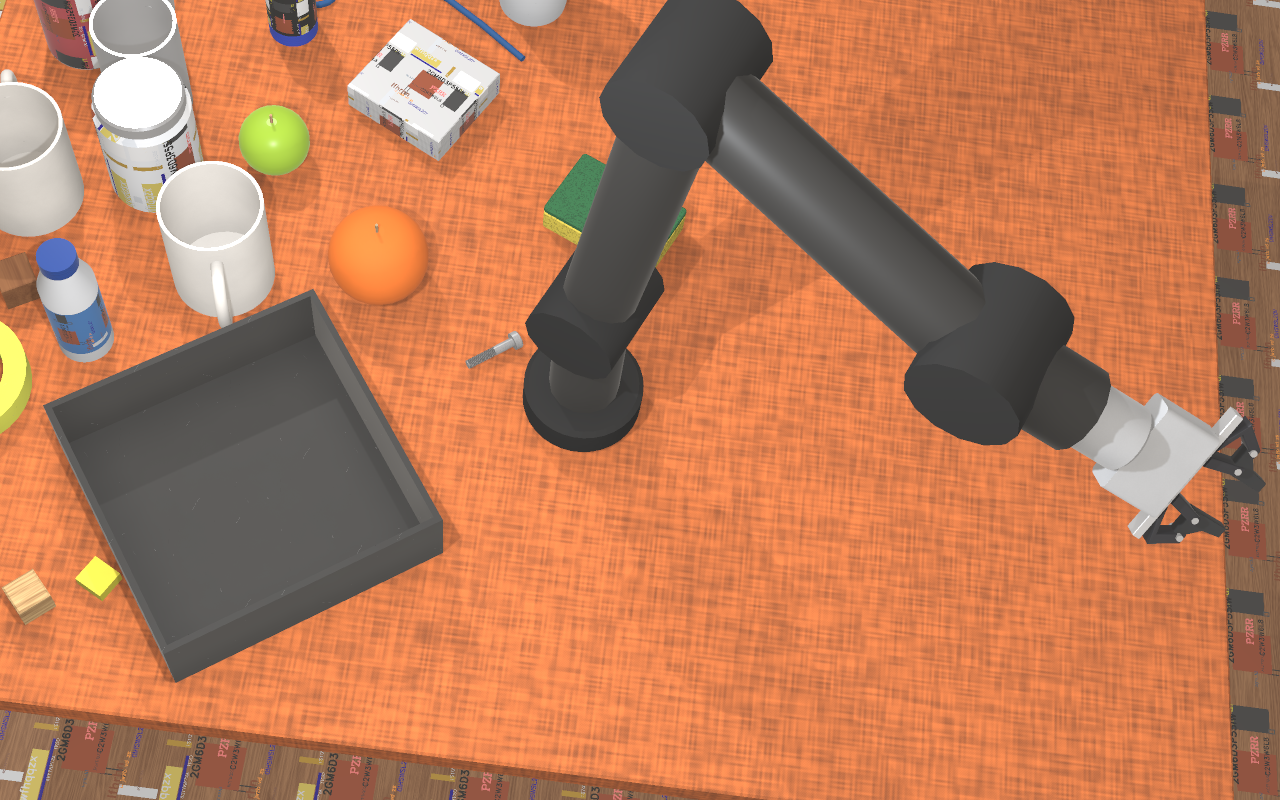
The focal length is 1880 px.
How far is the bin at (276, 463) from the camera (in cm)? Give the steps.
Real size ≈ 23.8 cm
Opposite edges: (109, 544), (382, 412)
Size in pixels = √((382 - 109)² + (544 - 412)²) = 303 px
Distance = focal length · real size / size in pixels = 1880 · 23.8 / 303 = 147.7 cm
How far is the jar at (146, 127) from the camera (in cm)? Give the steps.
Real size ≈ 10.6 cm
Opposite edges: (126, 58), (163, 183)
Size in pixels = √((163 - 126)² + (183 - 58)²) = 130 px
Distance = focal length · real size / size in pixels = 1880 · 10.6 / 130 = 153.3 cm
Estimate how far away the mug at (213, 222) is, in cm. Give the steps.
Real size ≈ 13.1 cm
Opposite edges: (198, 162), (238, 314)
Size in pixels = √((238 - 198)² + (314 - 162)²) = 157 px
Distance = focal length · real size / size in pixels = 1880 · 13.1 / 157 = 156.9 cm
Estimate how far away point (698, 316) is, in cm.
161.5
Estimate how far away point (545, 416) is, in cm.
152.1
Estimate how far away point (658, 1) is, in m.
1.759
